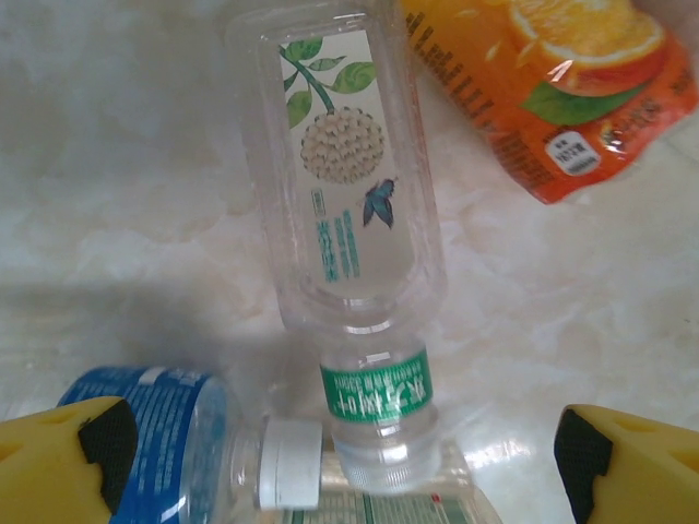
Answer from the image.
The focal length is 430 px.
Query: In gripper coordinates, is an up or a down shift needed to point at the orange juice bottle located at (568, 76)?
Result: The gripper should go up.
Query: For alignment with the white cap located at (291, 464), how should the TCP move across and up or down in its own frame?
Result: Move 1.9cm to the left and 5.4cm down.
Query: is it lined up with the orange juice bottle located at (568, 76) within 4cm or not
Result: No
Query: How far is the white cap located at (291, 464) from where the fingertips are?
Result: Estimated at 6.6cm.
